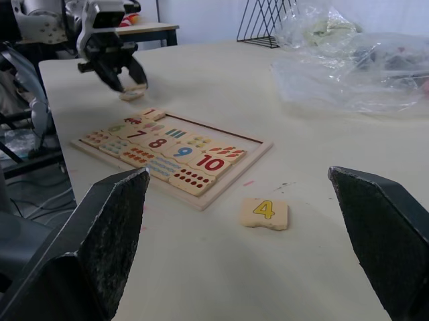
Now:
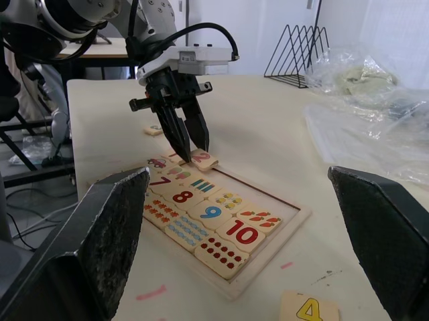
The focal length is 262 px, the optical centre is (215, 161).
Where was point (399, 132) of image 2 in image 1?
[358, 74]
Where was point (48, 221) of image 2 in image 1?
[44, 209]
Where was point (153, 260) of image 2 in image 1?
hidden
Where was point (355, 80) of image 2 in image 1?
[321, 33]
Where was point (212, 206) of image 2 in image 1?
[184, 147]
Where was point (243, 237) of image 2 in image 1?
[211, 166]
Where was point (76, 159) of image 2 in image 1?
[57, 127]
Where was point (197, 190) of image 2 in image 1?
[170, 137]
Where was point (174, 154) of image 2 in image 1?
[149, 112]
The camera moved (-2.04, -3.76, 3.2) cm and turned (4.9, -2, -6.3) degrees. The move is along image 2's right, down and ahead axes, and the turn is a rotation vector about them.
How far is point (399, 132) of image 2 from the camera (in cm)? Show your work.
Match in image 1: (358, 74)
Lens distortion: small
With the camera's turn undone = (358, 74) rotated by (-4.9, 2, 6.3) degrees = (374, 113)
Disparity in x = 374 - 399 = -25 px
Pixels from centre = 374 - 215 = 159 px
Depth = (focal length * move right - pixels from centre * move ahead) / disparity = (262 * (-2.04) - 159 * 3.2) / (-25) = (-534.48 - 508.8) / (-25) = -1043.28 / (-25) = 41.7 cm
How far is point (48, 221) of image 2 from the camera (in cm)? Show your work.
Match in image 1: (44, 209)
Lens distortion: small
With the camera's turn undone = (44, 209) rotated by (-4.9, 2, 6.3) degrees = (49, 213)
Disparity in y = 213 - 221 = -8 px, too small to triangulate
Depth by eye ≈ 124.4 cm
